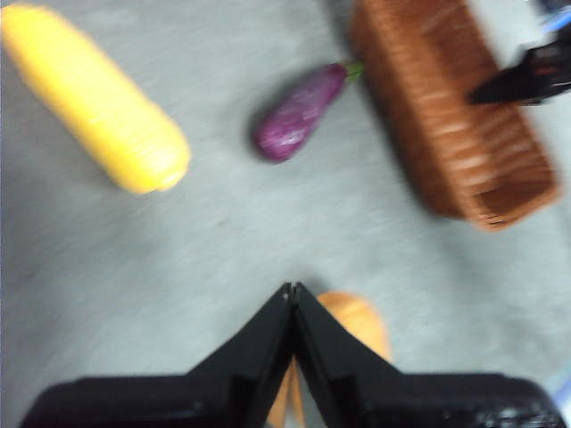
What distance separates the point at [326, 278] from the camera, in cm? It's 32.0 centimetres away.
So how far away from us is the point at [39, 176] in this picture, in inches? Depth: 9.3 inches.
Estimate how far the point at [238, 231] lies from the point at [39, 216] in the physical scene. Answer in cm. It comes to 12.1 centimetres.
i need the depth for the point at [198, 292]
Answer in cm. 26.2 centimetres, roughly.
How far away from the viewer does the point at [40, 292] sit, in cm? Roughly 21.7 centimetres.
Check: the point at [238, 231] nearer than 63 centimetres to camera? yes
